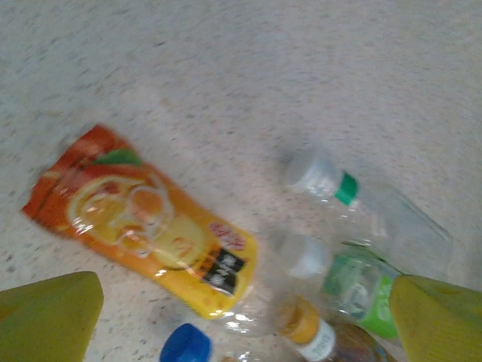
1. First claim: the orange-labelled bottle located at (151, 226) is closer to the camera than the green-labelled bottle located at (361, 283). Second claim: the green-labelled bottle located at (361, 283) is closer to the camera than the orange-labelled bottle located at (151, 226). Which should be rejected, the second claim or the first claim?
the second claim
2. By the rule that equal-sized things look smaller with distance, which of two equal-sized objects at these positions would seem smallest, the green-labelled bottle located at (361, 283) or the orange-labelled bottle located at (151, 226)?
the green-labelled bottle
3. With x counting up from the image's left edge, would assigning the orange-labelled bottle located at (151, 226)'s x to the green-labelled bottle located at (361, 283) by mistake give an x that is too large or too small?
too small
4. If the gripper's shell got scuffed by the green-labelled bottle located at (361, 283), which side, left or right in the camera's view, would the scuff least likely be on?
left
